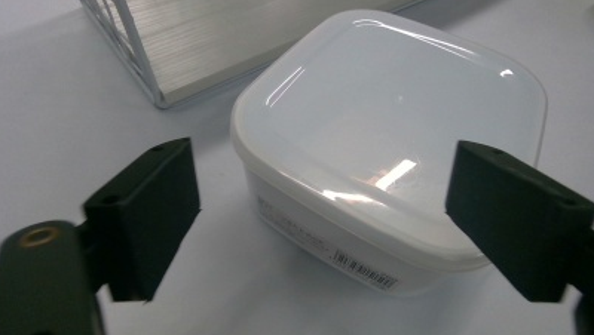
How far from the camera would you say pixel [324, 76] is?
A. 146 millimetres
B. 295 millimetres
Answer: A. 146 millimetres
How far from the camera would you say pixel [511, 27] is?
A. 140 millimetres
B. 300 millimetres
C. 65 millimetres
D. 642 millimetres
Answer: B. 300 millimetres
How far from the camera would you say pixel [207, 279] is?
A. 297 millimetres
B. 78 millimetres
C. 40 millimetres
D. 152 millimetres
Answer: D. 152 millimetres
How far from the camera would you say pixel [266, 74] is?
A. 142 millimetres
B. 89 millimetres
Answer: A. 142 millimetres
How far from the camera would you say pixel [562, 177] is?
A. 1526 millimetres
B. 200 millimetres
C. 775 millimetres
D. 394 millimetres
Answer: B. 200 millimetres
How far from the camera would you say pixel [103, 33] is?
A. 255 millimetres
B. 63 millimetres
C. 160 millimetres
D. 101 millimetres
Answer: A. 255 millimetres
